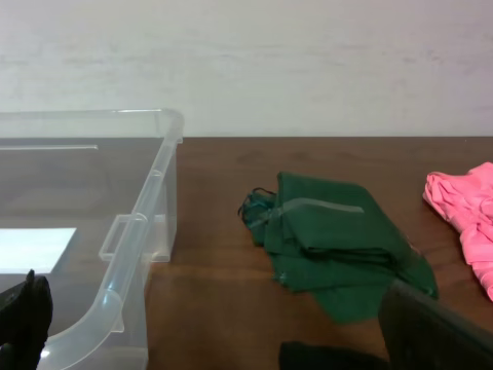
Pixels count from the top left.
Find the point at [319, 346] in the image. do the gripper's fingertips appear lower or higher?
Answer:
Higher.
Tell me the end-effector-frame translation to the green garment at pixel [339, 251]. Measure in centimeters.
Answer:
10.7 right; 10.2 down; 16.7 forward
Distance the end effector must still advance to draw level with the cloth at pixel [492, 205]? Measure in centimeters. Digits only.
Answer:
23.5
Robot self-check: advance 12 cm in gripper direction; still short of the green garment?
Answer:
Yes.
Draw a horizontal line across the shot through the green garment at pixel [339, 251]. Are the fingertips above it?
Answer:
No.
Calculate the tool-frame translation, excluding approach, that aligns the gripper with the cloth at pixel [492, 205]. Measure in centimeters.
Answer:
28.9 right; 9.2 down
